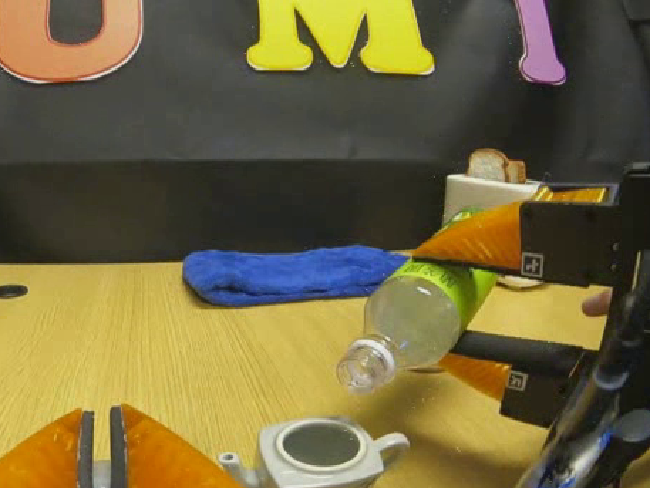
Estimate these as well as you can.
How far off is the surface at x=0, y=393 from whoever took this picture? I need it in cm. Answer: The surface at x=0, y=393 has a depth from the camera of 28 cm.
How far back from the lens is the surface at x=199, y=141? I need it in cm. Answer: The surface at x=199, y=141 is at a depth of 69 cm.
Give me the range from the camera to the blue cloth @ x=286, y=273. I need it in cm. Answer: The depth of the blue cloth @ x=286, y=273 is 63 cm.
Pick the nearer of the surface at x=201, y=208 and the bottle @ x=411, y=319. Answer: Comparing how far the surface at x=201, y=208 and the bottle @ x=411, y=319 are from the camera, the nearer is the bottle @ x=411, y=319.
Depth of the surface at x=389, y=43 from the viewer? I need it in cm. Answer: The z-distance from the camera to the surface at x=389, y=43 is 76 cm.
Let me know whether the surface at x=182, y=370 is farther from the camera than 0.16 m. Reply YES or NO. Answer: YES
